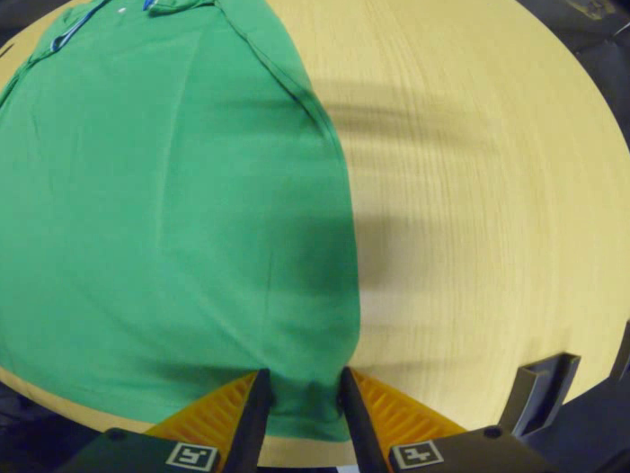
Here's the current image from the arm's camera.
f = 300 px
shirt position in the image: (156, 186)
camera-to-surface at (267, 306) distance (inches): 5.2
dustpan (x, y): can't see any dustpan
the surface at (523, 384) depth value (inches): 5.0
